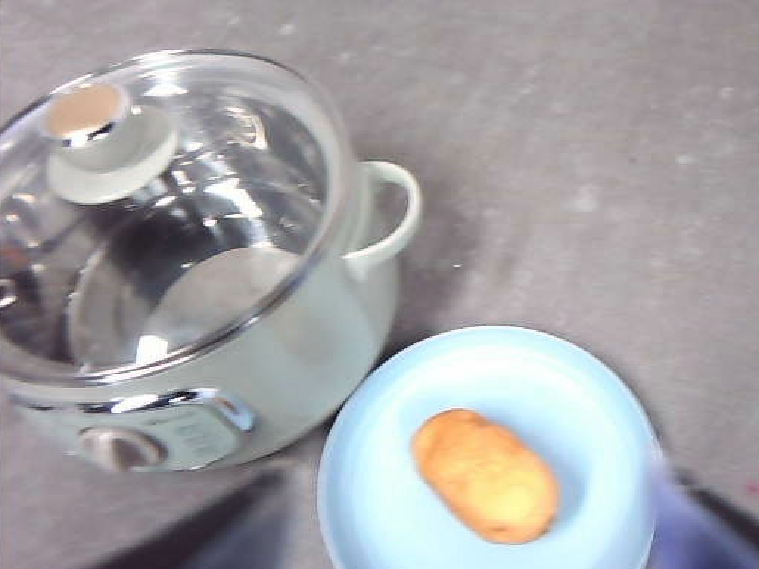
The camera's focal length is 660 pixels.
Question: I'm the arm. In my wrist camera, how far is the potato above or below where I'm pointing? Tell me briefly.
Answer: Offset is 4.7 inches down.

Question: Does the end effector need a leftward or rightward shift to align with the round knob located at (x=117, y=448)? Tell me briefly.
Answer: Left, that's it.

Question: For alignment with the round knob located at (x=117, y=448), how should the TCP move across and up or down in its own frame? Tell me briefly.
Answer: Move the gripper 7.3 inches left and 3.9 inches down.

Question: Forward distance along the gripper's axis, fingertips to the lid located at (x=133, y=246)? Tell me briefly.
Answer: Approx. 13.7 inches.

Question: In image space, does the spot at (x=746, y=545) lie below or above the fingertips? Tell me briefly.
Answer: The spot at (x=746, y=545) appears below the fingertips in the picture.

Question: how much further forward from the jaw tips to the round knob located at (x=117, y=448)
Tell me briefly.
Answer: Approx. 7.5 inches.

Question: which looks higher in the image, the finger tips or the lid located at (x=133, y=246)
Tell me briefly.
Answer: In the image, the lid located at (x=133, y=246) appears higher than the finger tips.

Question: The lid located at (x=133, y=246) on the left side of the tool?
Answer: Yes.

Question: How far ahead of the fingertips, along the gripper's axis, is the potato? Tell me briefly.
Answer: I'd say 7.3 inches.

